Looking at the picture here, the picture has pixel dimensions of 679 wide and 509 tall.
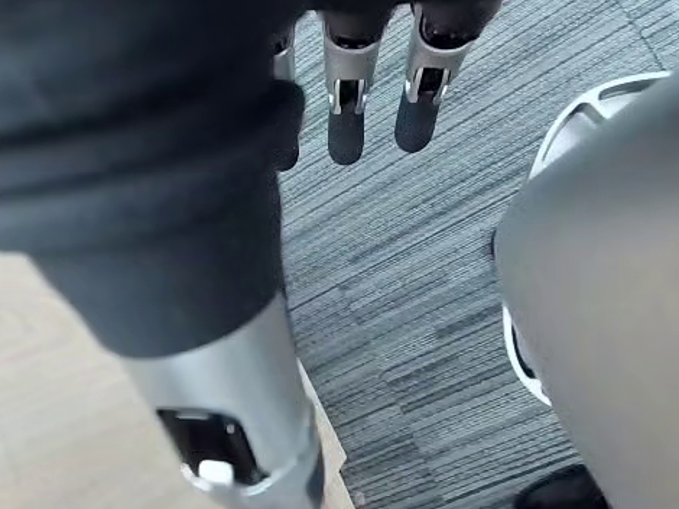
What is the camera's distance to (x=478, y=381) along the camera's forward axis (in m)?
0.573

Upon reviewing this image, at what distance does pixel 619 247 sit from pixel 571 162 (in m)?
0.031

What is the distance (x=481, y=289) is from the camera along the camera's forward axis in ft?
1.896

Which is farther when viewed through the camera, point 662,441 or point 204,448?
point 662,441

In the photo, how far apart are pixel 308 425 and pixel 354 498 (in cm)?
61.0

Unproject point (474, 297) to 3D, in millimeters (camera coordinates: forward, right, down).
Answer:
(580, 173, 55)

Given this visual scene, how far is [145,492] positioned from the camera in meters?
0.281

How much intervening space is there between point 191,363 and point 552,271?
103mm

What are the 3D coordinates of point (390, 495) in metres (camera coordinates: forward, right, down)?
(0.590, 0.068, 0.323)

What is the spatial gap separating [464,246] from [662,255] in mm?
497

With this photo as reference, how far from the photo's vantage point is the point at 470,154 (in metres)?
0.587

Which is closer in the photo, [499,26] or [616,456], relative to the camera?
[616,456]

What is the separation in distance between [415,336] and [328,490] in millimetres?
236

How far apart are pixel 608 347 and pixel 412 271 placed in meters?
0.491

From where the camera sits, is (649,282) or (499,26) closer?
(649,282)

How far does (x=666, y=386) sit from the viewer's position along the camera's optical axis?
4.02 inches

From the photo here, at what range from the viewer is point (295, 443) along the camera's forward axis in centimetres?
7.0

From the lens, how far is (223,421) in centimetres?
6.1

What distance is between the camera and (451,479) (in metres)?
0.573

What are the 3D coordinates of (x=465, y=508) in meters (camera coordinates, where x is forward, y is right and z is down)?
(0.568, 0.160, 0.323)

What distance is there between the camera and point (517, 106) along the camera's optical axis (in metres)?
0.574

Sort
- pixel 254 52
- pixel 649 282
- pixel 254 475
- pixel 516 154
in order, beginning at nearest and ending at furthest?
1. pixel 254 52
2. pixel 254 475
3. pixel 649 282
4. pixel 516 154

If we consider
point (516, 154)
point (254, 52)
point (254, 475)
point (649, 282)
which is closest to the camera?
point (254, 52)
